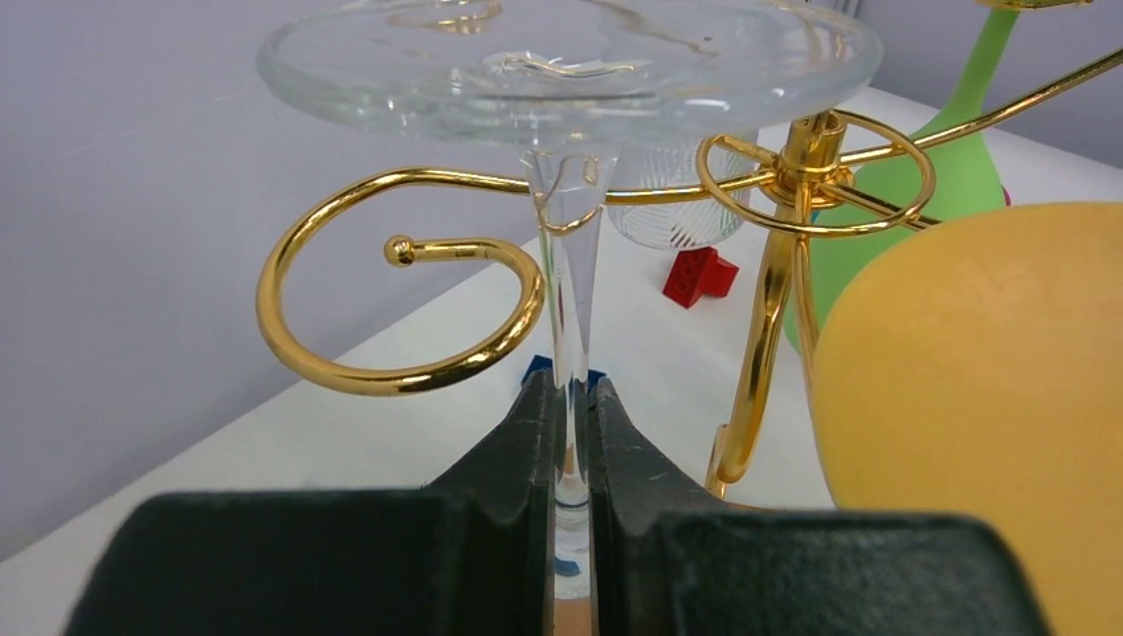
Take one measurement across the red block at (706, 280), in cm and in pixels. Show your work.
Physical size ≈ 5.9 cm
Edge pixels: (672, 265), (728, 291)
Apparent size = √((728 − 672)² + (291 − 265)²) = 62 px
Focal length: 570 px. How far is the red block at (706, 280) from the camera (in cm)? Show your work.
Depth = focal length × physical size / apparent size = 570 × 5.9 / 62 = 54.2 cm
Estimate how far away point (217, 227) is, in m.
0.41
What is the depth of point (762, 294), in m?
0.17
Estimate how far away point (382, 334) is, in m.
0.54
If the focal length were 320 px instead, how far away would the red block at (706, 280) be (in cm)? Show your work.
Depth = focal length × physical size / apparent size = 320 × 5.9 / 62 = 30.5 cm
